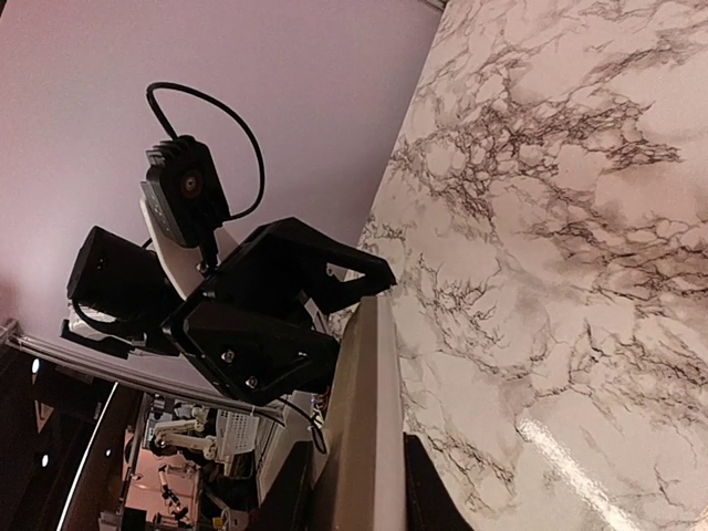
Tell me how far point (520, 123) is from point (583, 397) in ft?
0.915

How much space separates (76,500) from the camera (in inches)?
122.71

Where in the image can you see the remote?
(361, 420)

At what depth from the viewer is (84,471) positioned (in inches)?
133.23

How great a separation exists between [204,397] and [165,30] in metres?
0.810

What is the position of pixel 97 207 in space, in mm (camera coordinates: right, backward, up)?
(-502, -657, 112)

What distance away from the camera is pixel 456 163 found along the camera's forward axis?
46.2 cm

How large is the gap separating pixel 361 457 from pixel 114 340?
0.525 metres

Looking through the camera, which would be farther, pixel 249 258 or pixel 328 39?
pixel 328 39

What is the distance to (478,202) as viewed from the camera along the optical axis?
39.8 centimetres

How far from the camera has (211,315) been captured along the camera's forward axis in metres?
0.177

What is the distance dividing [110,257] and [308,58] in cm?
61.9

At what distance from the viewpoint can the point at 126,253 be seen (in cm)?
23.3

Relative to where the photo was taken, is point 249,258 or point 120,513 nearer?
point 249,258

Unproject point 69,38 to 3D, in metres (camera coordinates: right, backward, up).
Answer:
(-0.566, -0.543, 0.460)

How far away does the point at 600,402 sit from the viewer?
0.658 ft

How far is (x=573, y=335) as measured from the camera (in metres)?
0.240

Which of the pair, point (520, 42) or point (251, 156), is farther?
point (251, 156)
